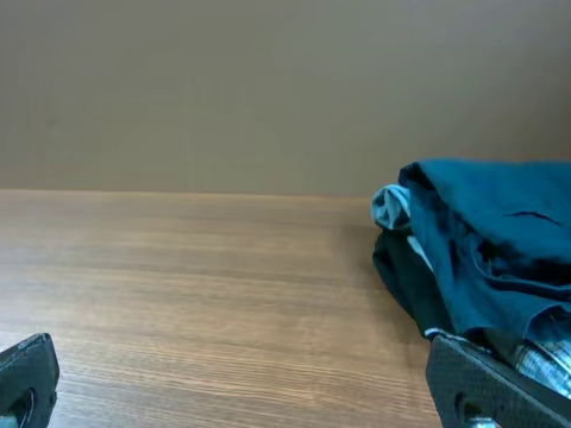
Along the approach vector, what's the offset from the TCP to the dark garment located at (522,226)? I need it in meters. About 0.202 meters.
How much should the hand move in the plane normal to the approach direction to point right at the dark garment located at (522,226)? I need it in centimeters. It's 21.5 centimeters to the right and 6.5 centimeters down in the gripper's frame.
